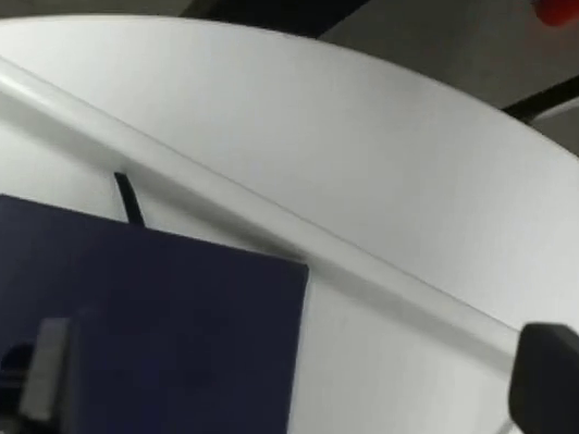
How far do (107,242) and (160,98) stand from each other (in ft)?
0.276

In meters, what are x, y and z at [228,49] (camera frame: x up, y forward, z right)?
(0.079, 0.381, -0.030)

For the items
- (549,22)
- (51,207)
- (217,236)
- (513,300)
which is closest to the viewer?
(51,207)

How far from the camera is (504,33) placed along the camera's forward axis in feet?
4.937

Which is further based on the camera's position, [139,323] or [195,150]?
[195,150]

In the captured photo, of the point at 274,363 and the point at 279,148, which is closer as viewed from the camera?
the point at 274,363

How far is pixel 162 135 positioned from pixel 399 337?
0.482 feet

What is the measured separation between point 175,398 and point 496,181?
21.6 cm

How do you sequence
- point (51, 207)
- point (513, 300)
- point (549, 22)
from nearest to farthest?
1. point (51, 207)
2. point (513, 300)
3. point (549, 22)

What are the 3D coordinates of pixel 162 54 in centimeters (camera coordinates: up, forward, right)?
(7.4, 36.6, -5.8)

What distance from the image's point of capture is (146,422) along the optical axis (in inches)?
11.93

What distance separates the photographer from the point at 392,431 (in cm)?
38.1

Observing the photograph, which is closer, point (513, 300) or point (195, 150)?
point (195, 150)

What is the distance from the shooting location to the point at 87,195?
13.10 inches

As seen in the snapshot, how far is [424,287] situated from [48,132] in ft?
0.585

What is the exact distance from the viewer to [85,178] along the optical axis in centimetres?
33.3

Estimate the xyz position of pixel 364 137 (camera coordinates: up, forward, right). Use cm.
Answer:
(3.9, 40.7, 3.5)

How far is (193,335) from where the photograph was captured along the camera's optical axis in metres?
0.319

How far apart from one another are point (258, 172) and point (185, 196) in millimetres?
53

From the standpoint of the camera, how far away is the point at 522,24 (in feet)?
5.019

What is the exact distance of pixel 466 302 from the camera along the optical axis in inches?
16.48

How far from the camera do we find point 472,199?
0.430 m

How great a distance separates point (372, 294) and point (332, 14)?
0.290 metres
